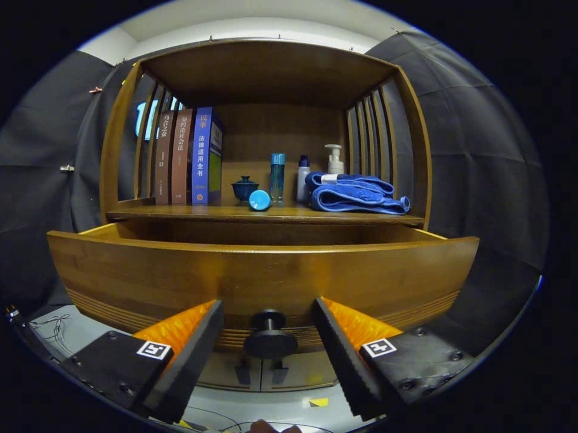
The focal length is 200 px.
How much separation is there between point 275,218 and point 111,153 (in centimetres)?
29.9

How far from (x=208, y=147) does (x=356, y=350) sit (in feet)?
1.543

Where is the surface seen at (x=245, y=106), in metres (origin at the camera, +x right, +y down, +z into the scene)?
(-0.129, -0.424, 0.547)

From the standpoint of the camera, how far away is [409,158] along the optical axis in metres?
0.805

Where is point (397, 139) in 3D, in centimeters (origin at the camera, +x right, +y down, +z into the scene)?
(57.7, -46.4, 84.6)

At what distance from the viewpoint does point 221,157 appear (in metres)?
0.543

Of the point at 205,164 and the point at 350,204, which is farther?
the point at 205,164

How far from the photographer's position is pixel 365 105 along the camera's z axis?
0.443m

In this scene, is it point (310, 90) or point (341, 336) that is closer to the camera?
point (341, 336)

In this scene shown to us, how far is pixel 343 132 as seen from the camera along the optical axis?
23.32 inches

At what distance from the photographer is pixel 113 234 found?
0.674ft

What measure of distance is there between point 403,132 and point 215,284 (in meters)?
1.099

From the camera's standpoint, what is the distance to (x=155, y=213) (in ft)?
0.772

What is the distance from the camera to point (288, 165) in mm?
591

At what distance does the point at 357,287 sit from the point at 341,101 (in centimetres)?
61.7

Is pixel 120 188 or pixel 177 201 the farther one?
pixel 120 188

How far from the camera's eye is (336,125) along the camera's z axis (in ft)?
1.930

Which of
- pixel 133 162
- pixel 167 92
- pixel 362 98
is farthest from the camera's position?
pixel 133 162

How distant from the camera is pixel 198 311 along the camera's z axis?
11.2cm

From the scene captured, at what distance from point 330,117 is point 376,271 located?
62.1 centimetres

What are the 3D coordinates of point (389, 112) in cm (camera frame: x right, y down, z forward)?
(24.7, -28.2, 35.7)

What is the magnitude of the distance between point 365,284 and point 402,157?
951mm

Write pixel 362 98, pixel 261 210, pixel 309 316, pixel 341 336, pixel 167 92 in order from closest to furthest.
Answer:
1. pixel 341 336
2. pixel 309 316
3. pixel 261 210
4. pixel 167 92
5. pixel 362 98
